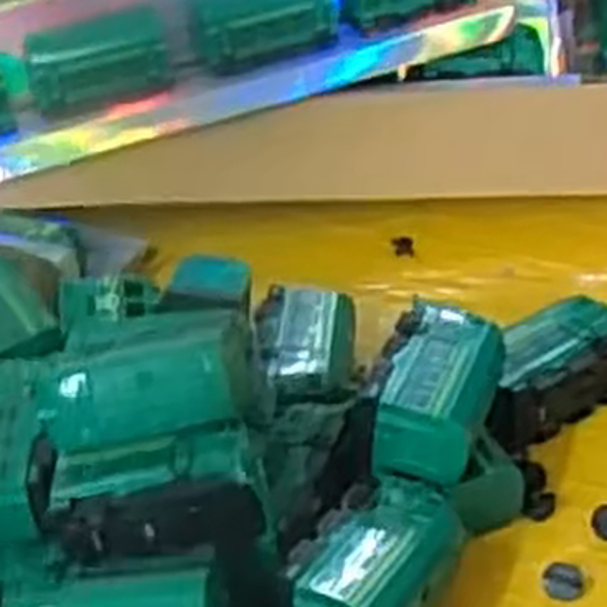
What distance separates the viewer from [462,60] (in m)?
0.88

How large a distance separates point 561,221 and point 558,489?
0.881ft

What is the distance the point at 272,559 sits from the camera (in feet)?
1.77

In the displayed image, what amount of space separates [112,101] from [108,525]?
0.39 metres

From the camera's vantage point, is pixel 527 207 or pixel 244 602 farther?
pixel 527 207

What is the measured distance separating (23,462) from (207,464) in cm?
9.2

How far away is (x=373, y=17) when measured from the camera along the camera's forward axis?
0.87 m

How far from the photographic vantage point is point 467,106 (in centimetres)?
88.1

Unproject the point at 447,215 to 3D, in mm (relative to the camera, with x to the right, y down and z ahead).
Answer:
(99, -61, 863)

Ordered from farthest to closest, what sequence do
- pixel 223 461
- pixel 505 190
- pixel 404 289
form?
pixel 505 190 > pixel 404 289 > pixel 223 461

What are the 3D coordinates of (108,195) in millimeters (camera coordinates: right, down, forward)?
(-136, -75, 857)

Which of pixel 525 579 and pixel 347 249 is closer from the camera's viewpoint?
pixel 525 579

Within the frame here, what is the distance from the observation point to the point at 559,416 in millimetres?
657

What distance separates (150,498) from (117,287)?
0.15 metres

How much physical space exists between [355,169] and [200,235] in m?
0.12

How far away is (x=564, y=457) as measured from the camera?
64.2cm

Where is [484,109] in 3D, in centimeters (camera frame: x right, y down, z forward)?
(12.7, -13.7, 87.8)

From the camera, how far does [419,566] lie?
1.780 feet

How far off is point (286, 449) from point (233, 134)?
34.9 centimetres

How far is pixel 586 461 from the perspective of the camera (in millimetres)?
637

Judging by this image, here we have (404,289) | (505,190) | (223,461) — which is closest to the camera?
(223,461)

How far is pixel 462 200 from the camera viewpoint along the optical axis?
0.88 m
